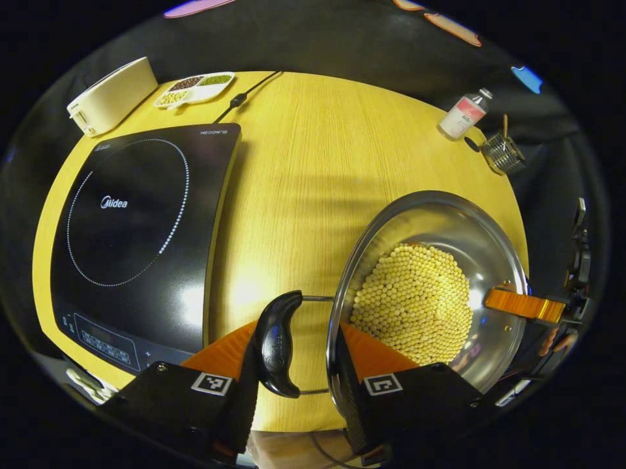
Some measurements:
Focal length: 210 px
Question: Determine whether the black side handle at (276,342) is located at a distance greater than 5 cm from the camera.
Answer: Yes.

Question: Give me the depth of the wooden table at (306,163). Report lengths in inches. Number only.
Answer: 10.1

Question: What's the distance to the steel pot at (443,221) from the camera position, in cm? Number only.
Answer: 17.8

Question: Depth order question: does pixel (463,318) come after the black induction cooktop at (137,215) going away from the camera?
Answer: Yes.

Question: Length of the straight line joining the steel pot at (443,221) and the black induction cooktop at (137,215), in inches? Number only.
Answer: 12.1

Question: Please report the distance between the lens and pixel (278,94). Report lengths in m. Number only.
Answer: 0.298

